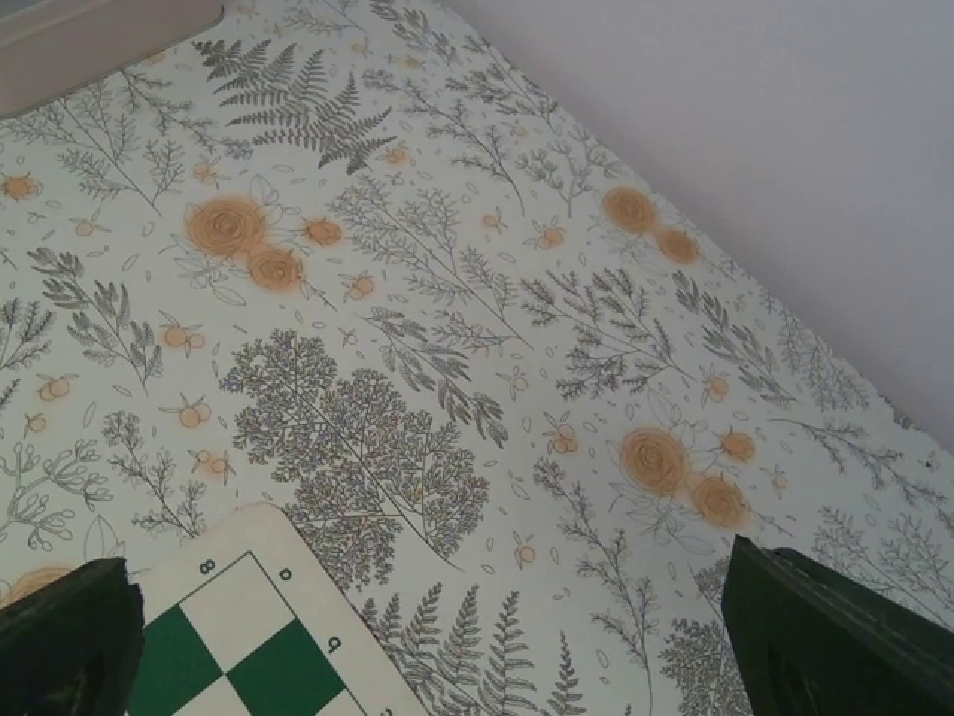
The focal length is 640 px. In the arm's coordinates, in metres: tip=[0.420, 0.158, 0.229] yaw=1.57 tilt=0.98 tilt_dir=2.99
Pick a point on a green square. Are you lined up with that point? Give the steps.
Green square: pixel (283, 679)
Where the gripper would land if it went straight down: (346, 681)
Offset right in the picture: about -0.027 m
Offset up in the picture: about 0.001 m
Picture right, in the arm's axes = (cos(yaw), sin(yaw)) = (cos(1.57), sin(1.57)) = (0.001, 1.000)
Picture up, in the arm's axes = (-sin(yaw), cos(yaw)) = (-1.000, 0.001)
Move = offset right * picture right + offset up * picture up = -0.027 * (0.001, 1.000) + 0.001 * (-1.000, 0.001) = (-0.001, -0.027) m
Target = tip + move = (0.420, 0.158) + (-0.001, -0.027) = (0.419, 0.131) m
Distance to move = sqrt((-0.001)^2 + (-0.027)^2) = 0.027 m
Lined up (within 0.02 m)? 0.027 >= 0.02, so no
